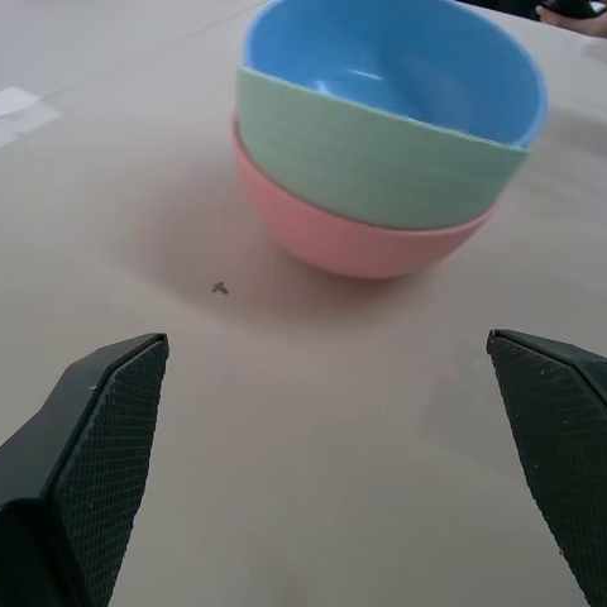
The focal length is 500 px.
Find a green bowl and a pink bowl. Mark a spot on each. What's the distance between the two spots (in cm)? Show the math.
Green bowl: pixel (364, 158), depth: about 18.3 cm
Pink bowl: pixel (357, 240), depth: about 21.1 cm
Difference across the image: about 2.7 cm
Depth difference = 21.1 - 18.3 = 2.8 cm
Distance = sqrt(difference across the image^2 + depth difference^2) = sqrt(2.7^2 + 2.8^2) = 3.9 cm
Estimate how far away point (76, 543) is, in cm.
6.1
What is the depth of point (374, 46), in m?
0.28
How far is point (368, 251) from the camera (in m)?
0.21
